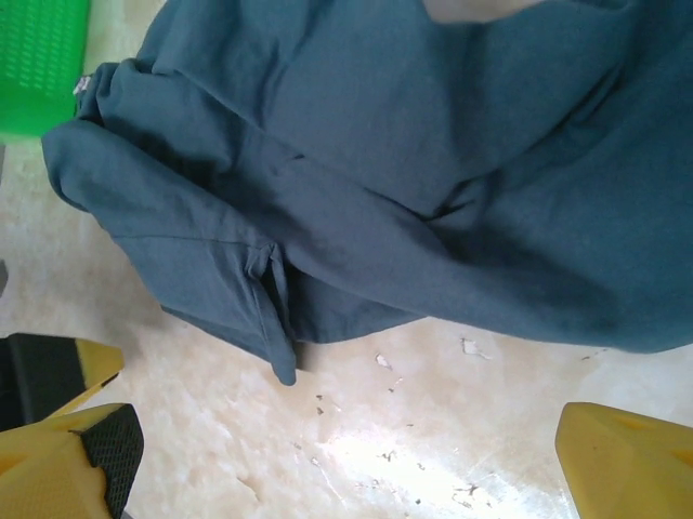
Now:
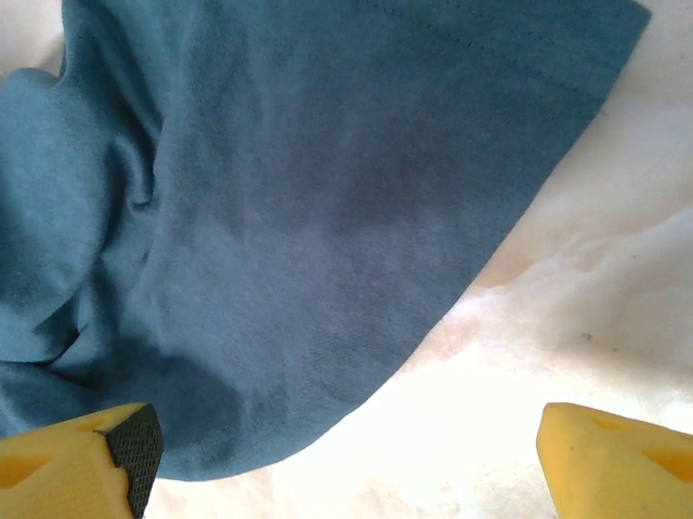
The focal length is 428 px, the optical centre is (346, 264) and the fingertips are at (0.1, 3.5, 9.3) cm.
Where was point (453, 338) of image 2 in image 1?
out of view
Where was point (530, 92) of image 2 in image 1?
out of view
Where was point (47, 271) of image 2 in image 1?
[485, 148]
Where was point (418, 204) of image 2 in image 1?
out of view
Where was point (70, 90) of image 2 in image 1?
[627, 15]
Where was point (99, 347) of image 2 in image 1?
[472, 223]
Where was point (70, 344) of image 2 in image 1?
[446, 213]
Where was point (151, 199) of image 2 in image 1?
[587, 120]
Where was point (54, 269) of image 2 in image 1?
[492, 147]
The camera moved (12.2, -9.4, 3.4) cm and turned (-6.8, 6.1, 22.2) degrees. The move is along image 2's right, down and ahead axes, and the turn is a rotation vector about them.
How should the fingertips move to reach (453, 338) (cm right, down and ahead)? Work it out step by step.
In image 1: out of view, so can't triangulate
Depth ~ 12.0 cm
Right of the camera = (x - centre x) * depth / focal length = (453 - 346) * 12.0 / 428 = 3.0 cm
Down from the camera = (y - centre y) * depth / focal length = (338 - 264) * 12.0 / 428 = 2.1 cm
Offset = (right, down, depth) - fingertips = (3.0, 2.1, 12.0) - (0.1, 3.5, 9.3) = (2.9, -1.4, 2.7) cm
Between the fingers? no
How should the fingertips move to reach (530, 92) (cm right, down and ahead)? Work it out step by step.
In image 1: out of view, so can't triangulate
Depth ~ 9.7 cm
Right of the camera = (x - centre x) * depth / focal length = (530 - 346) * 9.7 / 428 = 4.2 cm
Down from the camera = (y - centre y) * depth / focal length = (92 - 264) * 9.7 / 428 = -3.9 cm
Offset = (right, down, depth) - fingertips = (4.2, -3.9, 9.7) - (0.1, 3.5, 9.3) = (4.1, -7.4, 0.4) cm
Between the fingers? no
